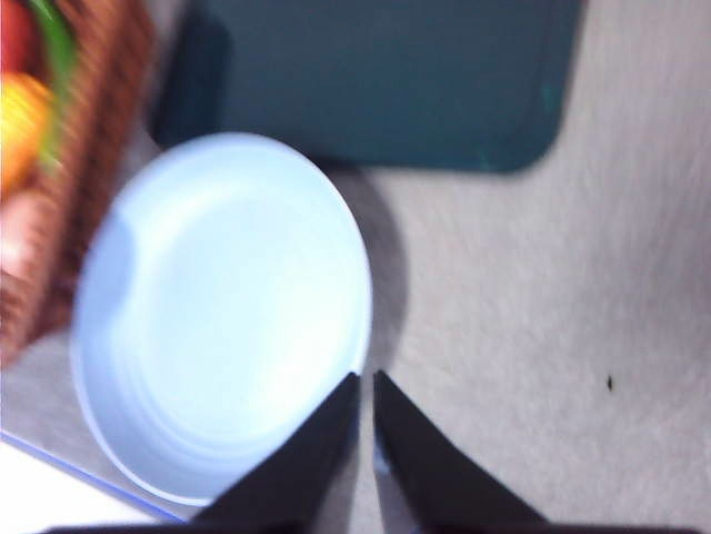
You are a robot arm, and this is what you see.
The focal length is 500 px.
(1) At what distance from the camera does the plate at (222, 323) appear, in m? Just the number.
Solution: 0.296
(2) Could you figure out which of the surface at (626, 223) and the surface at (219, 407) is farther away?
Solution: surface at (219, 407)
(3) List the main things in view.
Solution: Plate, dark tray, brown basket with colourful contents, gripper fingers
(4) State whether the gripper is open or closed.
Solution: Nearly or fully closed
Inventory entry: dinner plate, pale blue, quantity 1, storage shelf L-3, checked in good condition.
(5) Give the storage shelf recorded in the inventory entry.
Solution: The recorded storage shelf is L-3.
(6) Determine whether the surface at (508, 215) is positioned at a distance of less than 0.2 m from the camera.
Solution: no
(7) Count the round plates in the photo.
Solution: There is one round plate.
